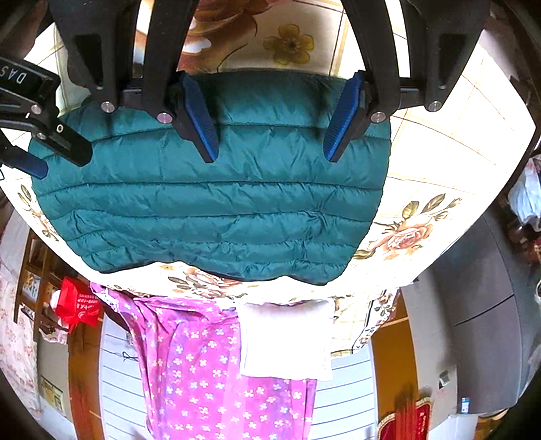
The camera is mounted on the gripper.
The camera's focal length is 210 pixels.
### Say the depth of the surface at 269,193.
I'd say 17.0 centimeters.

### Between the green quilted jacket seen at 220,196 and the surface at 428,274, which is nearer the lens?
The nearer one is the green quilted jacket seen at 220,196.

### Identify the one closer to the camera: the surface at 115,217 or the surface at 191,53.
The surface at 191,53, it seems.

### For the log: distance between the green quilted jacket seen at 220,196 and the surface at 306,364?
It comes to 85.5 centimeters.

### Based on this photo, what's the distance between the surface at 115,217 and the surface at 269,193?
My estimate is 17.4 centimeters.

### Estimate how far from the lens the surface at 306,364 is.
69.1 centimeters.

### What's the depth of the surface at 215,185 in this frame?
It's 15.9 centimeters away.

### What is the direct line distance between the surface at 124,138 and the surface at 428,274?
I'd say 195.1 centimeters.

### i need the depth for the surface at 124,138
Roughly 12.8 centimeters from the viewpoint.

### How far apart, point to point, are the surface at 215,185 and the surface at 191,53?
I get 13.5 centimeters.

